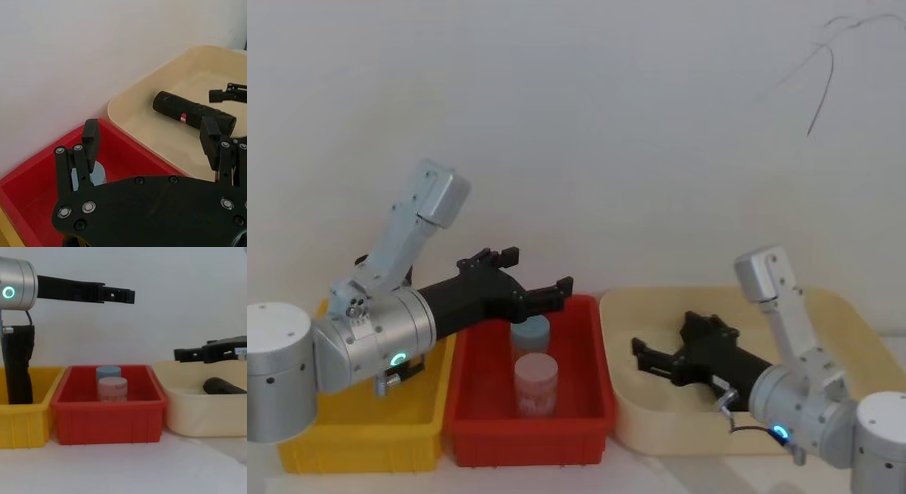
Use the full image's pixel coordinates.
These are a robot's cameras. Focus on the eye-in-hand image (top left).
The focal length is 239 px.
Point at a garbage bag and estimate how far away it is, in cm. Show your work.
Location: (193, 115)
Edge pixels: (190, 125), (197, 102)
Span in the image = √((197 - 190)² + (125 - 102)²) = 24 px
Physical span ≈ 5.0 cm
Distance from the camera = focal length · physical span / span in the image = 239 · 5.0 / 24 = 49.8 cm
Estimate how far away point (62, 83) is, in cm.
34.1
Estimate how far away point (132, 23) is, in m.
0.416
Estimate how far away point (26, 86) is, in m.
0.297
